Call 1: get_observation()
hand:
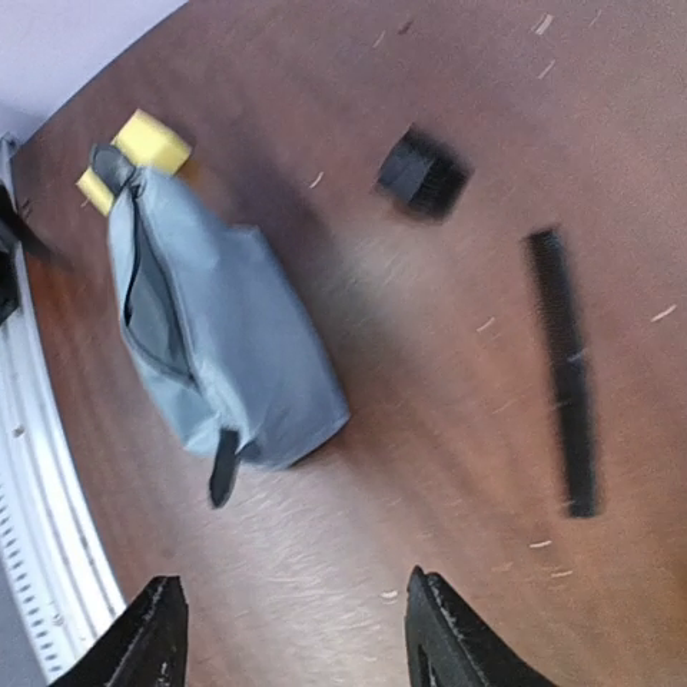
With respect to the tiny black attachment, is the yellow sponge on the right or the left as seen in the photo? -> left
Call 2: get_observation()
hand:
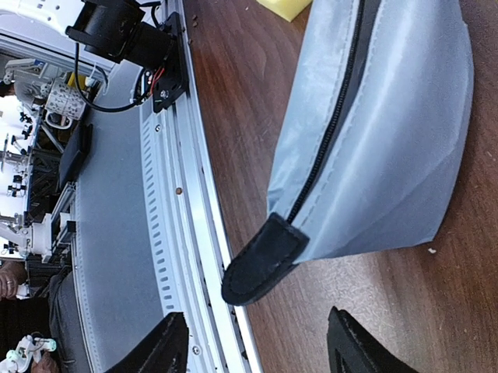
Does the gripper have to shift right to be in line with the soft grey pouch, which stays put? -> yes
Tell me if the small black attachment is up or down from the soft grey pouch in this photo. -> down
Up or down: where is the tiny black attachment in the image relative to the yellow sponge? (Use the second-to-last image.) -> down
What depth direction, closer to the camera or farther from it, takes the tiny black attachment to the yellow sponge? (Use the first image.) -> farther
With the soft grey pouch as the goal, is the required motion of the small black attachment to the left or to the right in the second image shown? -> right
